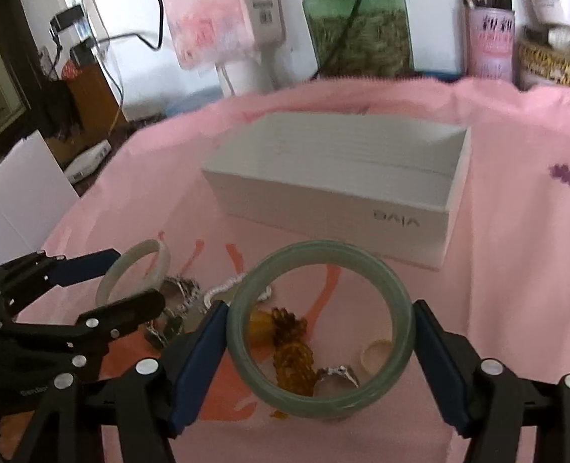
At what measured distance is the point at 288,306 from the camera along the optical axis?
179mm

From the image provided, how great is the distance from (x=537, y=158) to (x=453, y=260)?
147 millimetres

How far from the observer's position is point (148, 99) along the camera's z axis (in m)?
0.587

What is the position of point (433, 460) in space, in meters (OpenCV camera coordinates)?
(0.061, 0.101, 0.095)

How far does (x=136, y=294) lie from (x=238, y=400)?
0.261ft

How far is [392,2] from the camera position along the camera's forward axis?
0.238 m

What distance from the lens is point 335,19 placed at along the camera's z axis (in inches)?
10.55

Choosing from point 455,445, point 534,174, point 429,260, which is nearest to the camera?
point 455,445

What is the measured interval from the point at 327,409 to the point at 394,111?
11.88 inches

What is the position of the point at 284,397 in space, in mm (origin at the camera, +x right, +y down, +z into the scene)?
(-1, 55, 92)

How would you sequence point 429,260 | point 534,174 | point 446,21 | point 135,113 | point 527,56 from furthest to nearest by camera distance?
1. point 135,113
2. point 446,21
3. point 527,56
4. point 534,174
5. point 429,260

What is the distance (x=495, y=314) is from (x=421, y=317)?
0.075 m

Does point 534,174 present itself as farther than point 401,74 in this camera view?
No

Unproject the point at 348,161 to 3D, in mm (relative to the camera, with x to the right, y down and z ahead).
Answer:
(53, -58, 248)

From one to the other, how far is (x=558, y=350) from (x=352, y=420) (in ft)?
0.367

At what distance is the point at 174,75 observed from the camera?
1.690ft

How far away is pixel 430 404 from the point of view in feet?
0.374

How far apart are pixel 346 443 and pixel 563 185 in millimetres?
240

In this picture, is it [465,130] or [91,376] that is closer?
[91,376]

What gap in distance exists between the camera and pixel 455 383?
6.3 centimetres

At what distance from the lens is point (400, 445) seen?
4.14 inches

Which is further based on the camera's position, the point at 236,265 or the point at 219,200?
the point at 219,200

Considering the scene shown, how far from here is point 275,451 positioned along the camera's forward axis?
12.0 centimetres
